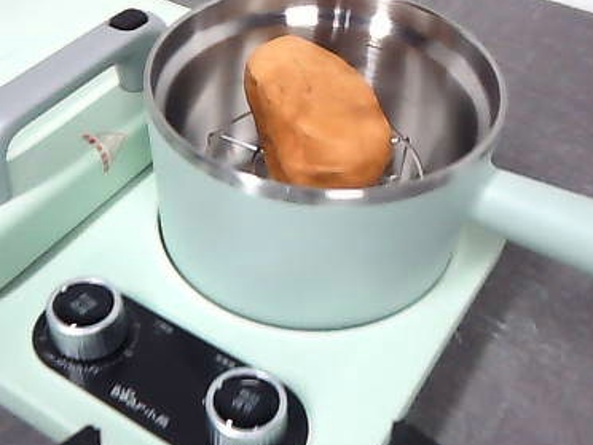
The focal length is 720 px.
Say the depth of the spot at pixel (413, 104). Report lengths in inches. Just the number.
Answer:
14.4
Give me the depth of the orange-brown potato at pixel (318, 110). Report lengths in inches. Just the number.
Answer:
12.5
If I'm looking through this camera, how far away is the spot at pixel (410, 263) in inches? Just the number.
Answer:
12.5
